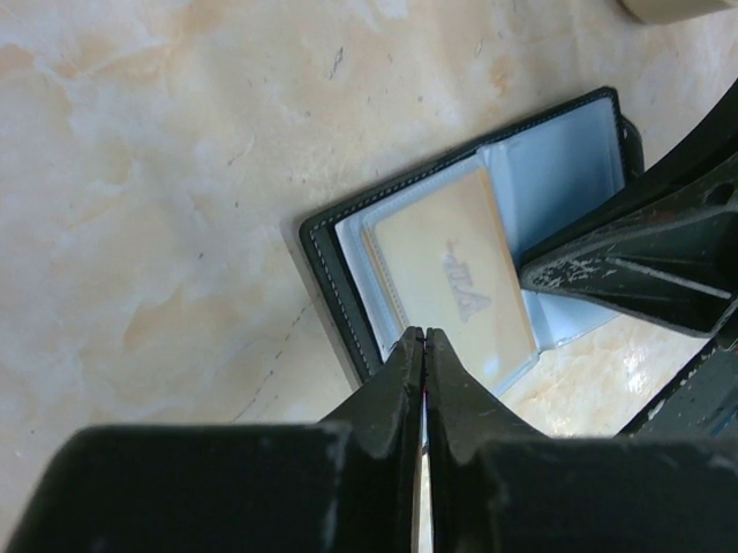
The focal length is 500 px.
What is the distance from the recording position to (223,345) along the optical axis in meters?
0.158

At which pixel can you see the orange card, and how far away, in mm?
[452,277], 182 mm

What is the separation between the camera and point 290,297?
0.166 m

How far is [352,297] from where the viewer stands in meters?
0.166

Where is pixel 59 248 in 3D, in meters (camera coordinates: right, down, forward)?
(-0.078, -0.007, 0.135)

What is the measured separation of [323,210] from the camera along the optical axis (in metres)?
0.162

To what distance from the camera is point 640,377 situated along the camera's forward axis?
0.908 feet

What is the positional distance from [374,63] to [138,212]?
0.088 metres

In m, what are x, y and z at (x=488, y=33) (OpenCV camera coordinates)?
(0.047, -0.095, 0.190)

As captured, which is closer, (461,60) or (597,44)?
(461,60)

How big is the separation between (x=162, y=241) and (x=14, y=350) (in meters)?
0.044

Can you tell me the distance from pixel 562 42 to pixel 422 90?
8.0cm

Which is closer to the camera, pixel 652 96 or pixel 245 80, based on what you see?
pixel 245 80

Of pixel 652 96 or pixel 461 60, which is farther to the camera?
pixel 652 96

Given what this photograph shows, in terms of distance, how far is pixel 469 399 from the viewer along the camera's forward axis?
90 millimetres

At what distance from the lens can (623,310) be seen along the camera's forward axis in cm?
19.3

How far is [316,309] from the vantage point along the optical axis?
0.171 m

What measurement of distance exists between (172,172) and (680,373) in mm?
312
